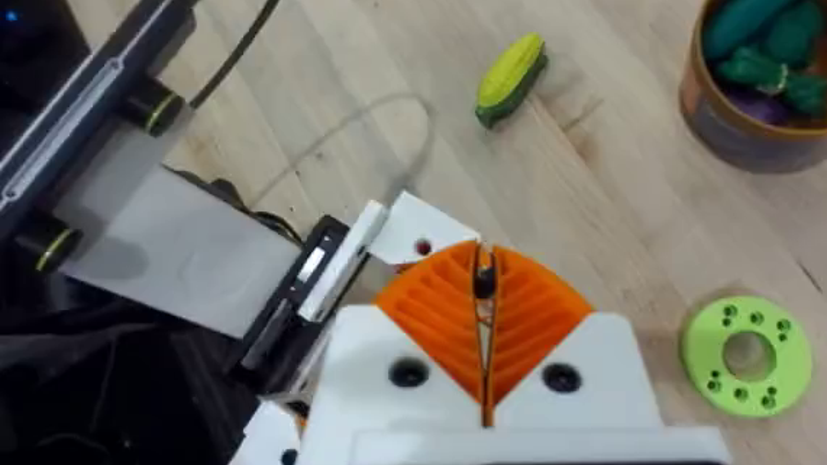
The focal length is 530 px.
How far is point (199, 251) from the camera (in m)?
0.255
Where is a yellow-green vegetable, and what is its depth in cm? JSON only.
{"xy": [510, 74], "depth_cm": 45.6}
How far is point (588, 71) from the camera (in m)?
0.471
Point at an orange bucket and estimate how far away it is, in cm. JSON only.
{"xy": [753, 126], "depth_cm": 34.8}
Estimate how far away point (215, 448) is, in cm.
139.0
